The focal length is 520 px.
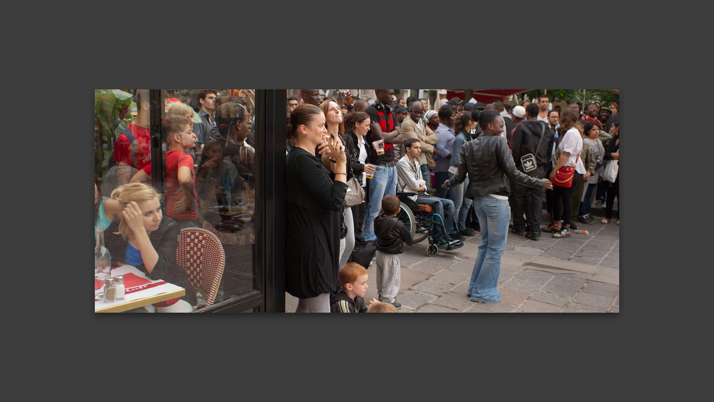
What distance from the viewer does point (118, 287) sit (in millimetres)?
3023

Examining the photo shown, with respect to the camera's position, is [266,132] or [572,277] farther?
[572,277]

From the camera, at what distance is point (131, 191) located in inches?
117

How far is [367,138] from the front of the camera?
14.7ft

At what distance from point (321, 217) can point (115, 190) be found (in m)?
1.19

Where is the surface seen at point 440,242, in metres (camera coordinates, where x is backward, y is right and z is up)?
(-4.06, 0.65, -0.33)

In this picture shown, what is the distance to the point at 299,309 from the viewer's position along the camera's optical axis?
3.22 meters

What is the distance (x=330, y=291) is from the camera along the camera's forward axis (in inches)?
123

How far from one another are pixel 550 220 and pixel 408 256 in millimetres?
1215

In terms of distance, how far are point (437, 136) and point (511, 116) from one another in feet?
2.14

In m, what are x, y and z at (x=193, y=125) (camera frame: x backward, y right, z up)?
(-3.00, -0.95, 0.44)

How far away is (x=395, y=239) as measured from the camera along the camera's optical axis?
359 centimetres

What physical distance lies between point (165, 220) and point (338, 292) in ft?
3.71

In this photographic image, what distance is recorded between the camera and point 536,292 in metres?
3.55

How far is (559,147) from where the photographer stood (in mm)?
4469

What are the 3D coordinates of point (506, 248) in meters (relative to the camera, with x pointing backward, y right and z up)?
(-3.72, 1.07, -0.34)

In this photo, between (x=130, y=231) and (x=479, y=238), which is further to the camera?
(x=479, y=238)

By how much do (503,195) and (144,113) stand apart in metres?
2.44

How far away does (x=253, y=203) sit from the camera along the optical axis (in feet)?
10.2

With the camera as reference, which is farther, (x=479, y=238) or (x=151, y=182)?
(x=479, y=238)

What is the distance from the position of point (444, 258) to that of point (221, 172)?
5.72 ft
